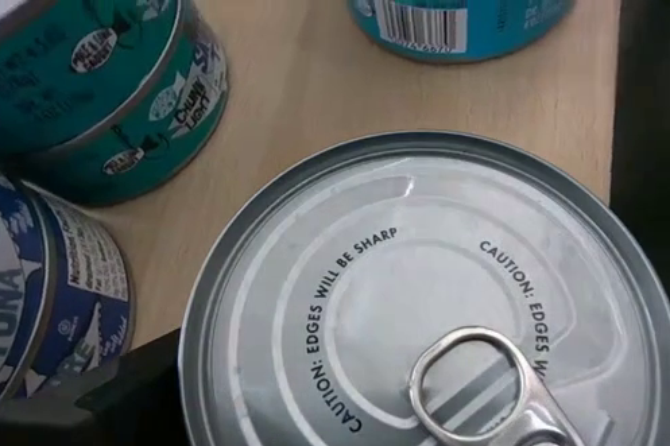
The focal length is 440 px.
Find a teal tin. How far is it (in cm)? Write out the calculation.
Location: (437, 31)
Opposite edges: (363, 30), (549, 30)
Span in the image = 549 - 363 = 186 px
True span ≈ 6.3 cm
Distance from the camera = focal length · true span / span in the image = 440 · 6.3 / 186 = 14.9 cm
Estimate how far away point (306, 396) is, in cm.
6.9
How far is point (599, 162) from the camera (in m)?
0.13
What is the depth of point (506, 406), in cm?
6.5
